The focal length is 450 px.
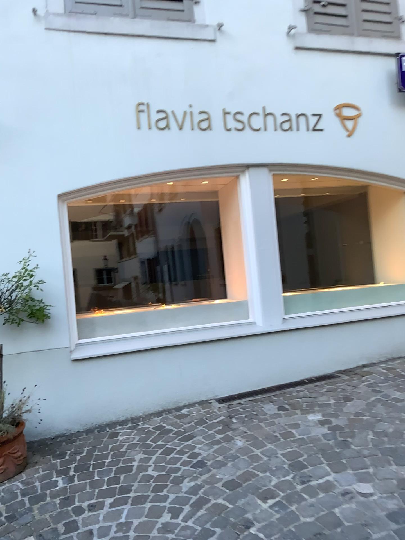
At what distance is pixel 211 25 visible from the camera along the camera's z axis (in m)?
3.70

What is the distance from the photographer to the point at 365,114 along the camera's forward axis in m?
4.13

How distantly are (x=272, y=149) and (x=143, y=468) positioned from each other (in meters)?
2.60

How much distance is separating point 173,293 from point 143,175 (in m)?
1.00

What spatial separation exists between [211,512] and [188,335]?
154 cm

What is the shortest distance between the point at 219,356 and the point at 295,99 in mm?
2290

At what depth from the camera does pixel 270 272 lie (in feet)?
12.4

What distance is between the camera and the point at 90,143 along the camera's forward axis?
3.35m

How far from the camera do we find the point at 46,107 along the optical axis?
10.7ft

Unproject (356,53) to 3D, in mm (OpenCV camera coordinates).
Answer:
(1404, -1915, 4074)

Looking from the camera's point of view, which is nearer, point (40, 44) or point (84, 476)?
point (84, 476)

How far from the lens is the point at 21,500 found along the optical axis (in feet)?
7.86

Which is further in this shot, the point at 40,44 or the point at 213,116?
the point at 213,116

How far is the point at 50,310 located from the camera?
10.6ft

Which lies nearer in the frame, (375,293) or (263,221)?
(263,221)

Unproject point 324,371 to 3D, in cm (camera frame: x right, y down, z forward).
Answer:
(104, 91, 381)

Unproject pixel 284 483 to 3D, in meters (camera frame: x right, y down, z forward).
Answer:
(0.42, 1.10, 2.26)

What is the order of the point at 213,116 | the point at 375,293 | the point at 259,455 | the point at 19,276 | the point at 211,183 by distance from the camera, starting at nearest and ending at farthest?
the point at 259,455 → the point at 19,276 → the point at 213,116 → the point at 211,183 → the point at 375,293

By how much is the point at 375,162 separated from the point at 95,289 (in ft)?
8.86

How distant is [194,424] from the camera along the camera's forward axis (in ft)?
10.3

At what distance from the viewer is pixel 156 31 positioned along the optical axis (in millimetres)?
3545

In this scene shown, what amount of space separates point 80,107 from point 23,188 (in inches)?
28.9

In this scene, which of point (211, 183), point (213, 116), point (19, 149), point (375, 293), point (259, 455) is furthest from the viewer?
point (375, 293)
